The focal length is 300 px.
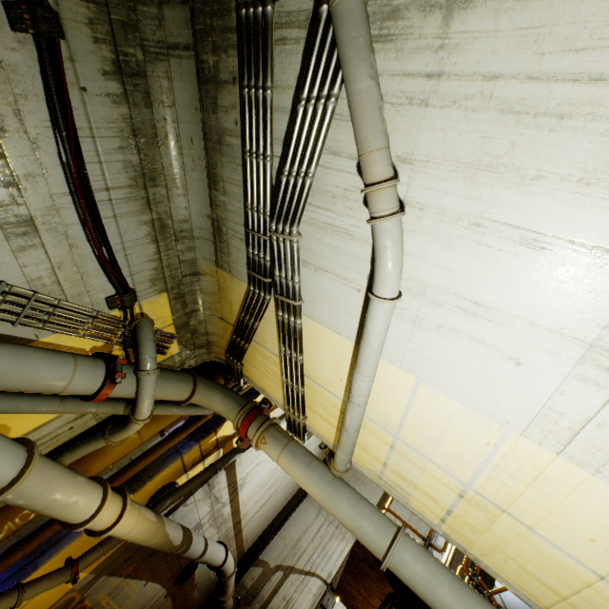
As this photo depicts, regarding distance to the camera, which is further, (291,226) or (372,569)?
(372,569)

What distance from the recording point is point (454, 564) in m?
8.13

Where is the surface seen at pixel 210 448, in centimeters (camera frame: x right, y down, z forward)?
(-242, 372, 785)

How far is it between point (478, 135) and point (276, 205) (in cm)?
199

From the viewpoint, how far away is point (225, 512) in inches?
395

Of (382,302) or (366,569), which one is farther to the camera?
(366,569)

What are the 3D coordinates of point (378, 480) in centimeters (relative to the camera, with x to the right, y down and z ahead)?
(107, 255, 442)

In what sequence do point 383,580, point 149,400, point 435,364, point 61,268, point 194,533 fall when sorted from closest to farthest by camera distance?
point 435,364
point 61,268
point 149,400
point 194,533
point 383,580

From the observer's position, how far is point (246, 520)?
11.8 m

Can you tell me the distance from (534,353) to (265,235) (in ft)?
9.71

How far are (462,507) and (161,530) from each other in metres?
5.18

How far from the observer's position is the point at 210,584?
1165cm

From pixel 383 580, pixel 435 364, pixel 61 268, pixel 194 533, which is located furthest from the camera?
pixel 383 580

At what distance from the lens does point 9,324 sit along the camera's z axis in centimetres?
355

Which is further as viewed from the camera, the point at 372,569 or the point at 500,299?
the point at 372,569

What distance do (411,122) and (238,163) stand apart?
2.19 metres

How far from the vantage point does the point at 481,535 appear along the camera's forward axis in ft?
11.6

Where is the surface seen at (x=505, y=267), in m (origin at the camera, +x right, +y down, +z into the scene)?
(1.53, -0.28, 2.32)

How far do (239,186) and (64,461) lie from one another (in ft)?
15.5

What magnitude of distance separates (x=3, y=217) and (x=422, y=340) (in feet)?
14.7

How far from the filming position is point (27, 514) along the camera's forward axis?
4.40 meters

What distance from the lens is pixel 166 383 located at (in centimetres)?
484

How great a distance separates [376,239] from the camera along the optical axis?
2.63 meters
